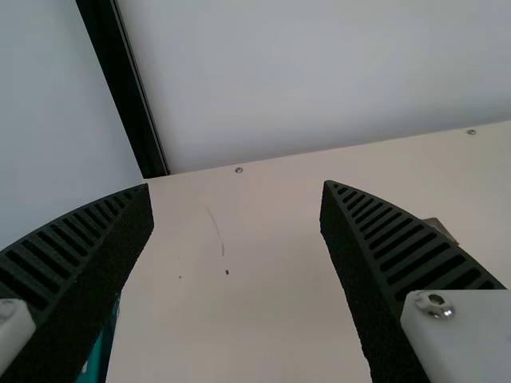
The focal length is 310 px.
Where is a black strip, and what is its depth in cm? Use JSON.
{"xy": [101, 17], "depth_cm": 39.9}
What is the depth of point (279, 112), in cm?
55.7
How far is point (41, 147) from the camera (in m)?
0.525
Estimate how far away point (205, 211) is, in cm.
46.8
